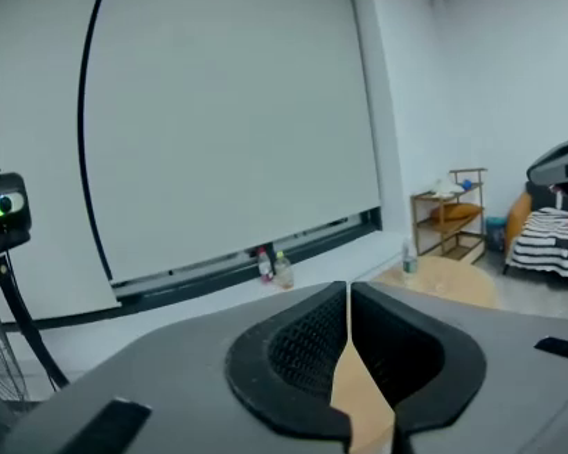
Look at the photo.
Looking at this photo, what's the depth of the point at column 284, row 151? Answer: 114.9 centimeters
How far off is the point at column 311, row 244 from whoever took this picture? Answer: 154.2 centimeters
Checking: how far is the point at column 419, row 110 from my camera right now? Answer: 118.6 centimeters
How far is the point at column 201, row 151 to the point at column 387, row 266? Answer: 122.9 centimeters
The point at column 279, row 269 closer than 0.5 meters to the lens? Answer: No
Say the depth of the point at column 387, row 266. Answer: 120.5 centimeters
